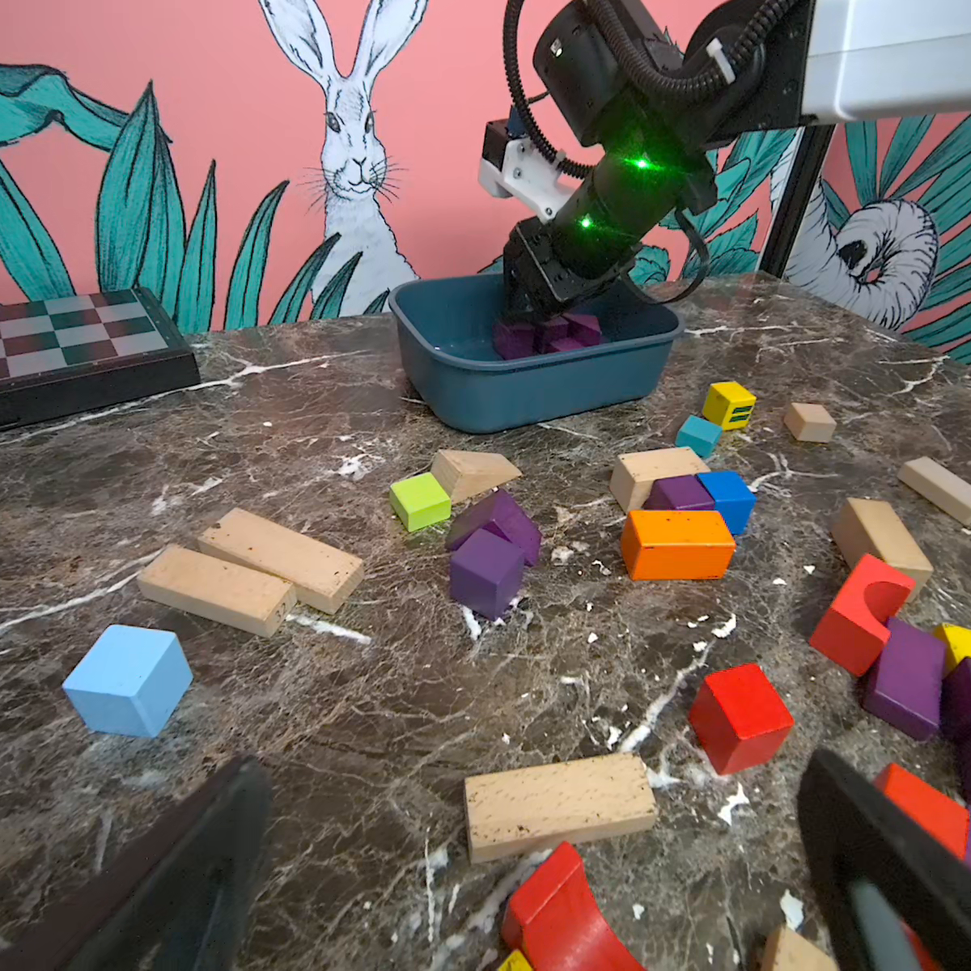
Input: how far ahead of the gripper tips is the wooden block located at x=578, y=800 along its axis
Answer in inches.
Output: The wooden block located at x=578, y=800 is 2.9 inches ahead.
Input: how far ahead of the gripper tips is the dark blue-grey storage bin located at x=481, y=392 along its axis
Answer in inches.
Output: The dark blue-grey storage bin located at x=481, y=392 is 12.7 inches ahead.
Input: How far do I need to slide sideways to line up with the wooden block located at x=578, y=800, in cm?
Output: Maybe 1.9 centimetres right.
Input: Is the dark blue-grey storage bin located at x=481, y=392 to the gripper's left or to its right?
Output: Left, as far as I can tell.
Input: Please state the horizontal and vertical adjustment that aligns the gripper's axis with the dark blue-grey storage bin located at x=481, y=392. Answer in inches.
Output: To center the dark blue-grey storage bin located at x=481, y=392 on the tool axis, the gripper moves 1.4 inches left and 1.8 inches down.
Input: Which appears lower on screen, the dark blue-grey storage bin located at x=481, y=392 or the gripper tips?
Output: The gripper tips are lower in the frame.
